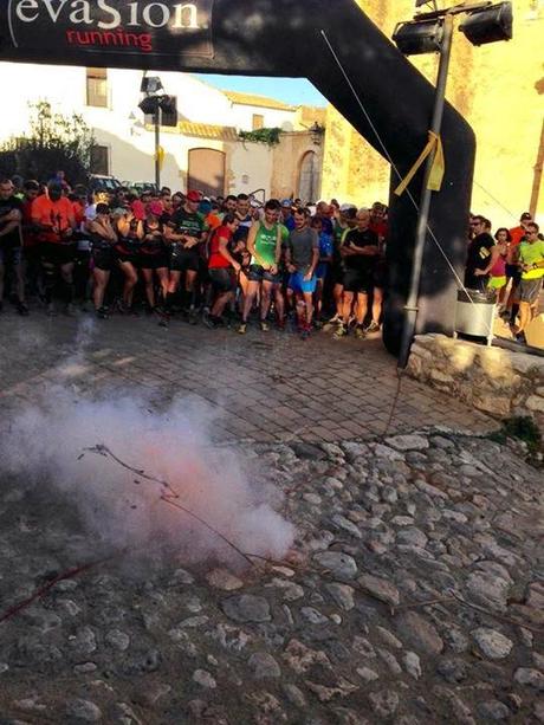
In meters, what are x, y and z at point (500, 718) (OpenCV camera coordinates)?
(1.08, 1.68, 2.96)

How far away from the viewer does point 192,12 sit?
657cm

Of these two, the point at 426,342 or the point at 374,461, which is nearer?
the point at 374,461

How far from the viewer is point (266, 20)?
664cm

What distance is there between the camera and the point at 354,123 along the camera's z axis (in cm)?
719

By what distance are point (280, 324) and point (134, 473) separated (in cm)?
474

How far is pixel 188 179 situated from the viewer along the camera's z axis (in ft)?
116

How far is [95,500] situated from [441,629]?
86.6 inches

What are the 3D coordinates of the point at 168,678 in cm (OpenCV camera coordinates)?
(-46, 142, 282)

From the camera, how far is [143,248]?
832 centimetres

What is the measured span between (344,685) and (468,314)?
5.17 meters

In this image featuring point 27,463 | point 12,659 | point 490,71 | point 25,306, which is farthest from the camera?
point 490,71

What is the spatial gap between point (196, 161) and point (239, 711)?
35139mm

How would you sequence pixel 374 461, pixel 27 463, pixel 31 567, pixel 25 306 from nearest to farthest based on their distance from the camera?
1. pixel 31 567
2. pixel 27 463
3. pixel 374 461
4. pixel 25 306

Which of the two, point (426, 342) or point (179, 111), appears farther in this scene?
point (179, 111)

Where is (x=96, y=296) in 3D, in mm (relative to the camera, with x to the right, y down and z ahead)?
(-2319, -875, 8281)

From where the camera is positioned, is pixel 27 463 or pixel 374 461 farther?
pixel 374 461

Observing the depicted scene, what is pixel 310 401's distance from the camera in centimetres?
622

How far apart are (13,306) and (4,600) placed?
5.78 meters

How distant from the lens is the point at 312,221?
8.73 m

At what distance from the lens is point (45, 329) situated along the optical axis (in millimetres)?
7430

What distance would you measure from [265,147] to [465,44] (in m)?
18.8

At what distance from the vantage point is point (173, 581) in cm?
342
